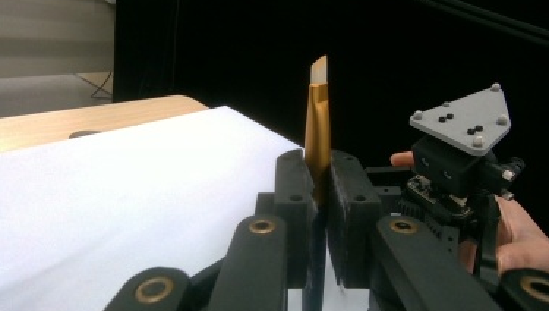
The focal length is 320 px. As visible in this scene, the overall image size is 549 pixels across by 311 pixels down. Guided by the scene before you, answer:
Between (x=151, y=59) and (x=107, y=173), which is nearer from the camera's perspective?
(x=107, y=173)

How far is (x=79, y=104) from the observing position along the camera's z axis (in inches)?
68.75

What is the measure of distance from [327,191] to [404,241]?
1.40 inches

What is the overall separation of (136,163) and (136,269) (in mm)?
149

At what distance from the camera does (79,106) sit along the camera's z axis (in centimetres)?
174.0

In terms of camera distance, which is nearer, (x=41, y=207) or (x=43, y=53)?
(x=41, y=207)

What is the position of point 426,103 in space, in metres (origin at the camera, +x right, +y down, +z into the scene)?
(0.501, -0.171, 1.025)

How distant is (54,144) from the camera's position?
35.0cm

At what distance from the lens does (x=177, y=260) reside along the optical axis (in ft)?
0.876

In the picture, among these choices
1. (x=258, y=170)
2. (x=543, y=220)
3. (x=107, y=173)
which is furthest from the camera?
(x=543, y=220)

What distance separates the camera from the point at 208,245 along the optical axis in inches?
11.49

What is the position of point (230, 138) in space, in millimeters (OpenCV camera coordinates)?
(-67, -26, 493)

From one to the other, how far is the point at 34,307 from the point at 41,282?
1.9 cm

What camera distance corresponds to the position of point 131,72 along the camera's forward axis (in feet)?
4.427

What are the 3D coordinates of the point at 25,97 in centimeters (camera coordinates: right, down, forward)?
(-122.4, -28.5, 159.1)

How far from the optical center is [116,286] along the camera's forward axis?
0.756ft

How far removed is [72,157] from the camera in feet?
1.113

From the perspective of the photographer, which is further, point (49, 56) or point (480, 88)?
point (49, 56)

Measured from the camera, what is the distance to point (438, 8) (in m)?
0.940

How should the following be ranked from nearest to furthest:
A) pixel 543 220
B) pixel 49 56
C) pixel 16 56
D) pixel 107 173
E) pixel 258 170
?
pixel 107 173 < pixel 258 170 < pixel 543 220 < pixel 16 56 < pixel 49 56

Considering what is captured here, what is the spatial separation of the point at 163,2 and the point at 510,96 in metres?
1.254

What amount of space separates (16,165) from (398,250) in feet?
1.185

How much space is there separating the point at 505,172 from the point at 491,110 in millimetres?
41
